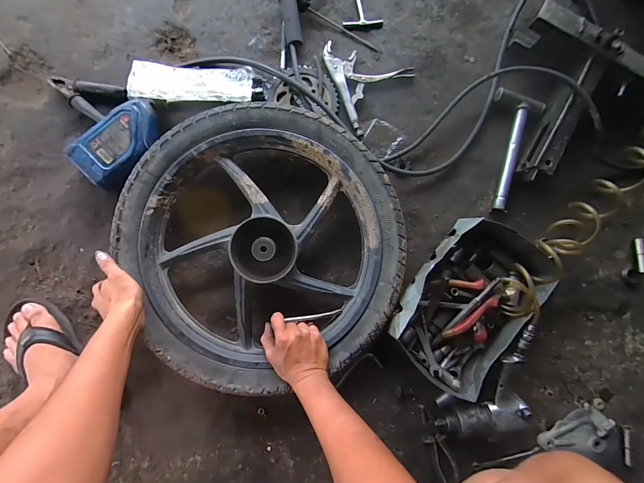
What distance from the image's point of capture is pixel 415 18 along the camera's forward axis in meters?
0.67

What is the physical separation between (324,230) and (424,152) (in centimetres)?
29.0

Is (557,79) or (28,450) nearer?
(28,450)

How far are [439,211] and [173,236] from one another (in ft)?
1.93

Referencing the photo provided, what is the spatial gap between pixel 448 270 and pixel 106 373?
23.89 inches

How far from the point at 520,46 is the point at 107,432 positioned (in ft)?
3.40

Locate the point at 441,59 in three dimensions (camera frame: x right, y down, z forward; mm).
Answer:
(281, -427, 667)

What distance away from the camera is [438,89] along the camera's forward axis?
0.66 meters

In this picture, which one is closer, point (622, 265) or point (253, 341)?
point (253, 341)

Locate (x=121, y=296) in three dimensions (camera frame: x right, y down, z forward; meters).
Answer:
(-0.335, 0.093, 0.475)

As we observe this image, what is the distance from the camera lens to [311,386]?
472 millimetres

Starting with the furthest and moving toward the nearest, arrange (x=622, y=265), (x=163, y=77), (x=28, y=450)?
1. (x=622, y=265)
2. (x=163, y=77)
3. (x=28, y=450)

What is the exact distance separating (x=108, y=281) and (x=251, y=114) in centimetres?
38.6

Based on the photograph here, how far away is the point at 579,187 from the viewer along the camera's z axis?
24.75 inches

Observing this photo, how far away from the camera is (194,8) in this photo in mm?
645

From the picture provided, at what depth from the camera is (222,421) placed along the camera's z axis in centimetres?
59.4

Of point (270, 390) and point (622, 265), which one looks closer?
point (270, 390)

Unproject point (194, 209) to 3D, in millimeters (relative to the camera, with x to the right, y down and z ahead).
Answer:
(-271, -67, 602)

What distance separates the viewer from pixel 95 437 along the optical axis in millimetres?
307

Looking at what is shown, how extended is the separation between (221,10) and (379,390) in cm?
91.7

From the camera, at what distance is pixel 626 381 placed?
64.8 centimetres

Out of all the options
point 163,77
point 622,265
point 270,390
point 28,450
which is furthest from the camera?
point 622,265

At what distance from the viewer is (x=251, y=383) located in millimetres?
536
